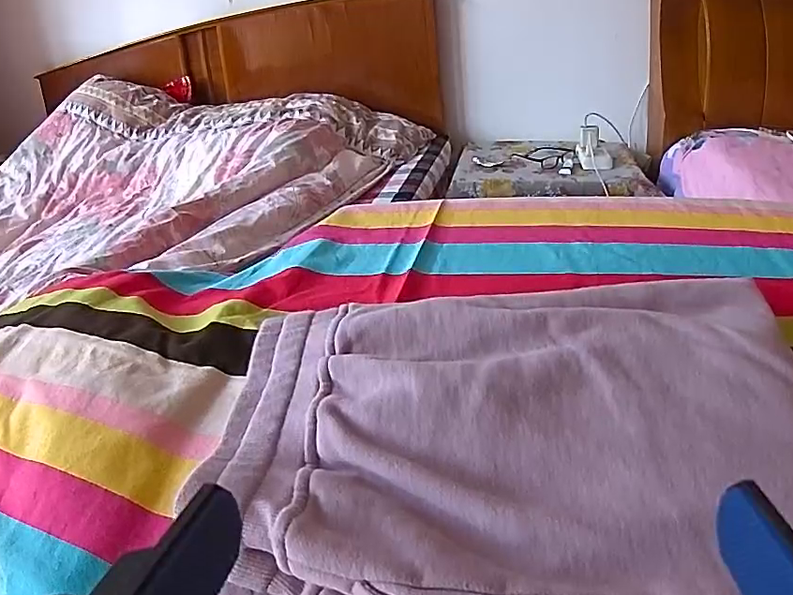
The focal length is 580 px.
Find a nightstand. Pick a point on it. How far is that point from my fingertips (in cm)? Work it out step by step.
Where the fingertips would meet: at (478, 477), depth: about 13.1 cm
Nightstand: at (490, 170), depth: about 145.1 cm
Forward = object depth - fingertip depth = 145.1 - 13.1 = 132.0 cm
Right of the fingertips: about 2.8 cm
Down from the fingertips: about -43.7 cm
Distance = sqrt(forward^2 + right^2 + down^2) = sqrt(132.0^2 + 2.8^2 + (-43.7)^2) = 139.1 cm
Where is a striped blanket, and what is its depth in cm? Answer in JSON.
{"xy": [42, 453], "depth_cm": 29.7}
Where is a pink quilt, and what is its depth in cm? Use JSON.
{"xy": [126, 178], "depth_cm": 131.7}
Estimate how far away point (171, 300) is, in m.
0.520
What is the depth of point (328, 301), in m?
0.476
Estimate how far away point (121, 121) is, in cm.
139.9
